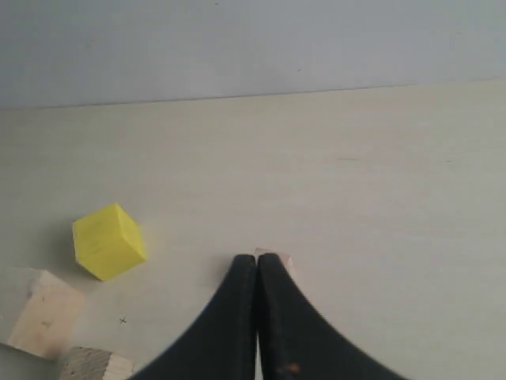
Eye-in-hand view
The yellow cube near [107, 241] is the target; the vertical direction the small wood cube near [41, 308] needs to travel in the image is up.
In image terms, to be aligned with the gripper, the yellow cube near [107, 241] must travel to the right.
Horizontal side of the small wood cube near [41, 308] where the fingertips appear: right
